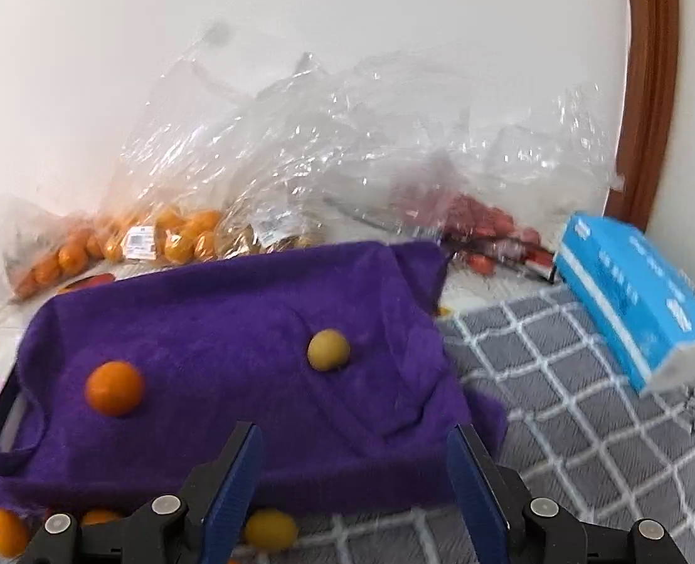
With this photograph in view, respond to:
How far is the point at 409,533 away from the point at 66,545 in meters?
0.163

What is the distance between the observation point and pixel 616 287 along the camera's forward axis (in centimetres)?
23.9

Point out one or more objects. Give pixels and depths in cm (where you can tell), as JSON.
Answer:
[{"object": "checked grey cloth", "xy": [629, 470], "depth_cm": 16.3}, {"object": "blue tissue pack", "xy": [638, 313], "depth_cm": 21.4}, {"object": "small yellow fruit", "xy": [328, 349], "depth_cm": 24.5}, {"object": "tray", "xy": [8, 407]}]

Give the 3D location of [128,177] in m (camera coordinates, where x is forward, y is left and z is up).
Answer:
(0.383, 0.250, 0.128)

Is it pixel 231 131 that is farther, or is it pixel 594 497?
pixel 231 131

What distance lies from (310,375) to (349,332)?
0.162 feet

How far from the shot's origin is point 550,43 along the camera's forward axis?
378 mm

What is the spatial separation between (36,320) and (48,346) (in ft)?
0.107

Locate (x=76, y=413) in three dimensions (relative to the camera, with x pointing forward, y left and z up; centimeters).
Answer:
(22.6, 20.6, -9.1)

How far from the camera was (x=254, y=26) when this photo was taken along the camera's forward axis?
0.364 m

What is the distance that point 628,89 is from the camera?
1.289ft

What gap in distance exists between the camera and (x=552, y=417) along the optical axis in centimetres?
21.1

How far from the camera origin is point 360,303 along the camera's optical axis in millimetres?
304

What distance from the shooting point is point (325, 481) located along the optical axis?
161 millimetres

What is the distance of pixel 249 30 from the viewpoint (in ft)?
1.204

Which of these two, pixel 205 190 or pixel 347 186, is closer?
pixel 347 186

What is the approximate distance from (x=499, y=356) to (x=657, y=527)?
213mm

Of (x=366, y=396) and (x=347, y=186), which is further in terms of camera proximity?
(x=347, y=186)
